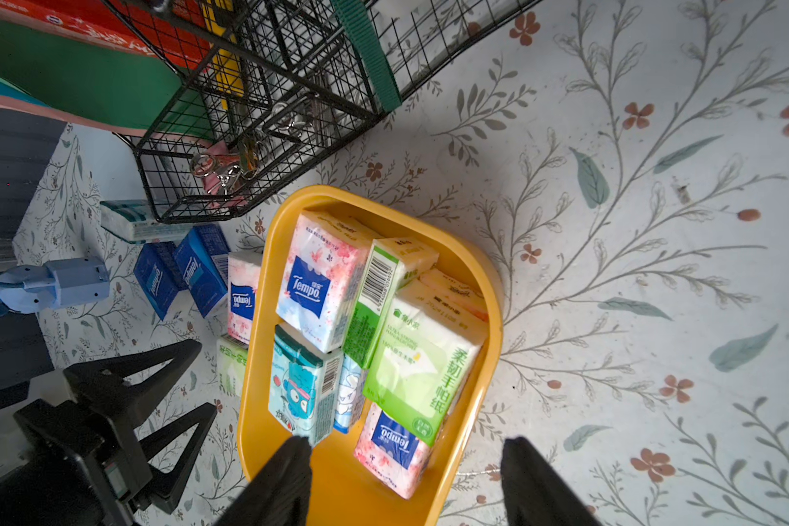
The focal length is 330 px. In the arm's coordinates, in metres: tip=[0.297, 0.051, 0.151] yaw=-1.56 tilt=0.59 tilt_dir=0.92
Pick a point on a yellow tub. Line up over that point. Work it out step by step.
Yellow tub: pixel (356, 517)
Going straight down, the gripper lands at: (485, 357)
Gap right in the image ≈ -0.111 m
Gap up in the image ≈ -0.160 m
Image right, in the arm's axes = (cos(yaw), sin(yaw)) = (cos(-1.56), sin(-1.56)) = (0.011, -1.000)
Image up, in the arm's axes = (-sin(yaw), cos(yaw)) = (1.000, 0.011)
Move = gap right * image right + gap up * image up = -0.111 * (0.011, -1.000) + (-0.160) * (1.000, 0.011) = (-0.161, 0.109) m
New position = tip + move = (0.297, 0.051) + (-0.161, 0.109) = (0.136, 0.160) m
Distance to move = sqrt((-0.161)^2 + 0.109^2) = 0.194 m
Already lined up (within 0.02 m)? 0.194 >= 0.02, so no
